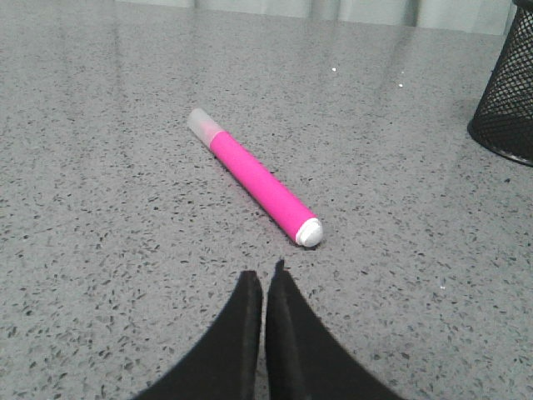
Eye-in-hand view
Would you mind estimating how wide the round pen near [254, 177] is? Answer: 1.6 cm, roughly.
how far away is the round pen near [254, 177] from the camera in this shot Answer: 22.1 cm.
